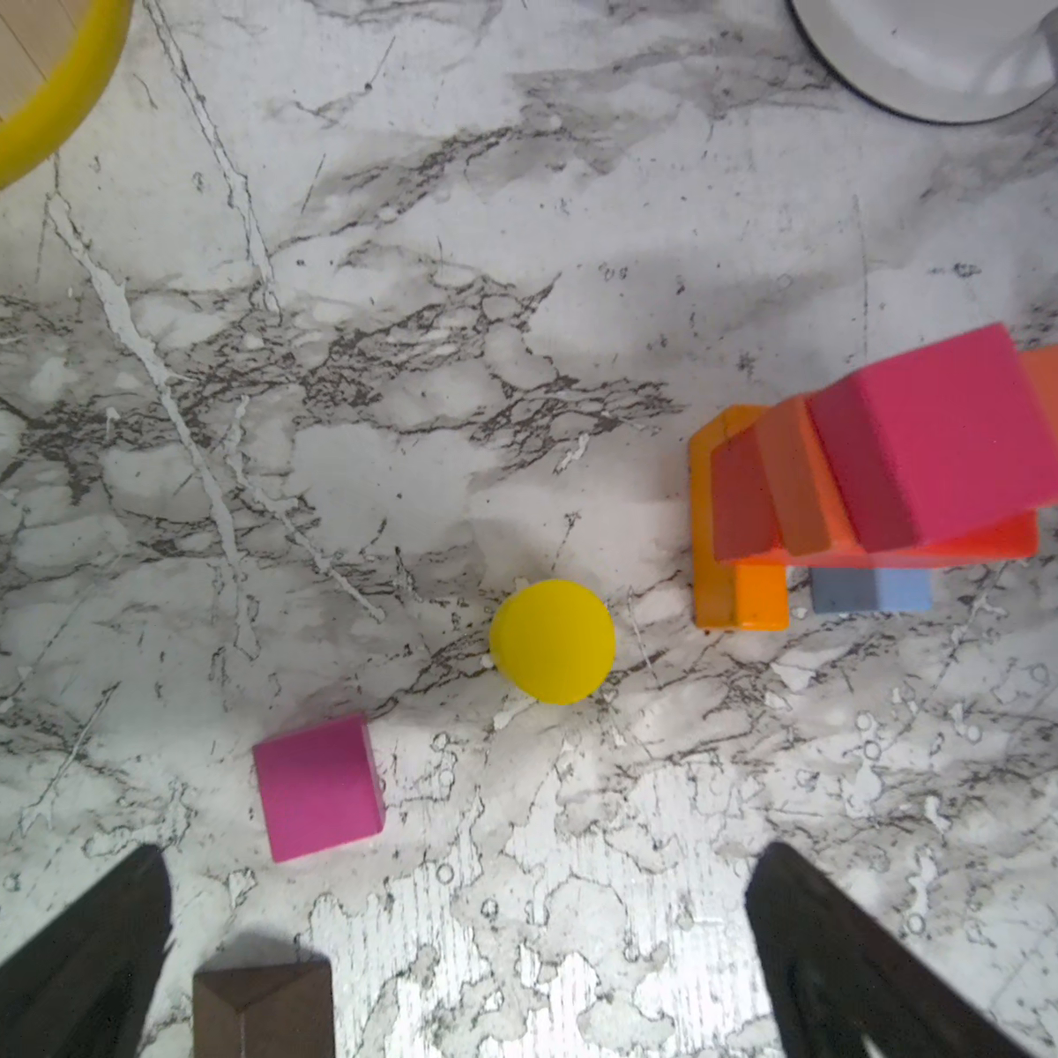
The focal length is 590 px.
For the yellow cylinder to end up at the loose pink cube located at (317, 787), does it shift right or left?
Left
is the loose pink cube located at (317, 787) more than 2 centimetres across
Yep
